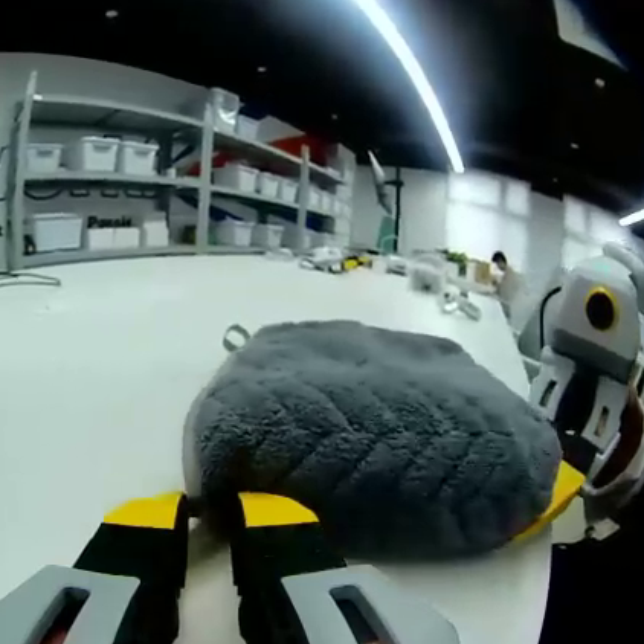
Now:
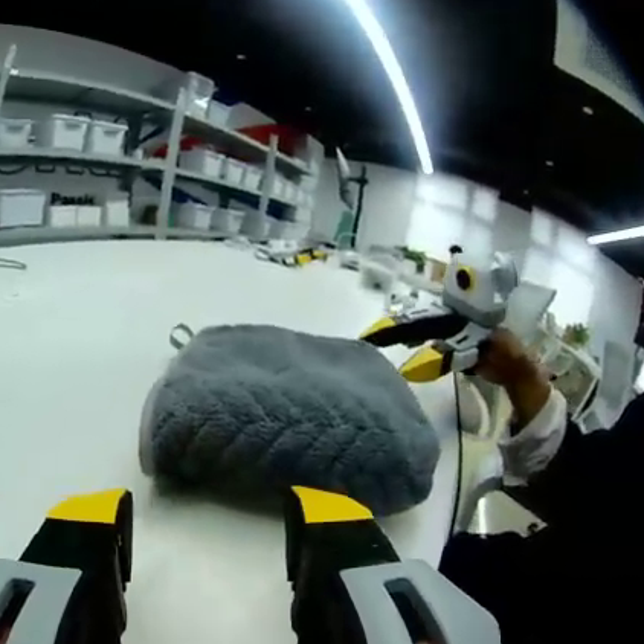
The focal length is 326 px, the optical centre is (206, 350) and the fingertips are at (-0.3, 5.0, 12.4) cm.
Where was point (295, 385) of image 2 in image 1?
[386, 381]
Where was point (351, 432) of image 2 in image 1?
[464, 441]
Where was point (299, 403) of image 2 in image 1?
[394, 404]
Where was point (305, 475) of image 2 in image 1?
[405, 503]
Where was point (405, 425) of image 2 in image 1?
[522, 425]
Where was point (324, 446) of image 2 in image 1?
[430, 463]
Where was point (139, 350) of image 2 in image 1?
[186, 361]
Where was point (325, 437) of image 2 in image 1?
[431, 450]
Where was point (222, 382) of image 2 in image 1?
[287, 382]
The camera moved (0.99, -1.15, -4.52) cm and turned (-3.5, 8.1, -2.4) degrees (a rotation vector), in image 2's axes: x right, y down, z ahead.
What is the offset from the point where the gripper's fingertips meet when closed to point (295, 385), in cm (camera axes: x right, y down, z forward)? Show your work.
In image 1: (386, 381)
Lens distortion: too large to triangulate
Depth by eye: about 17.9 cm
Right of the camera = (x - centre x) * depth / focal length = (295 - 206) * 17.9 / 326 = 4.9 cm
Down from the camera = (y - centre y) * depth / focal length = (385 - 350) * 17.9 / 326 = 1.9 cm
From the fingertips = (right, down, depth) - fingertips = (4.9, 1.9, 17.9) - (-0.3, 5.0, 12.4) = (5.2, -3.1, 5.5) cm
Between the fingers? no
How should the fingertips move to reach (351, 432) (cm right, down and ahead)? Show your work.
In image 1: (464, 441)
Lens distortion: too large to triangulate
Depth by eye: about 15.3 cm
Right of the camera: about 7.5 cm
Down from the camera: about 4.3 cm
From the fingertips = (right, down, depth) - fingertips = (7.5, 4.3, 15.3) - (-0.3, 5.0, 12.4) = (7.8, -0.7, 2.9) cm
Between the fingers? no
